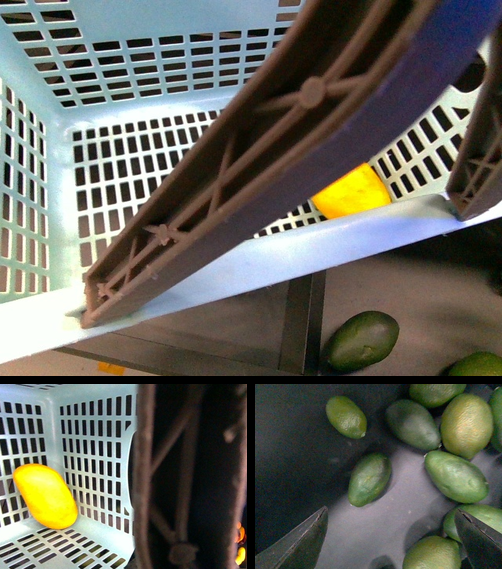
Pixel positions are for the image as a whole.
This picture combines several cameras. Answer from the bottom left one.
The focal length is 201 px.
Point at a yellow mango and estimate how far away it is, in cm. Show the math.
Position in the image: (45, 496)
Endpoints: (27, 505), (66, 485)
Apparent size = sqrt((66 - 27)**2 + (505 - 485)**2) = 44 px
Actual size ~ 5.8 cm
Depth = focal length * actual size / apparent size = 201 * 5.8 / 44 = 26.5 cm
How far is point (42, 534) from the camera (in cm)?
28.7
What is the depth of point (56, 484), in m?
0.269
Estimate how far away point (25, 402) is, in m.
0.262
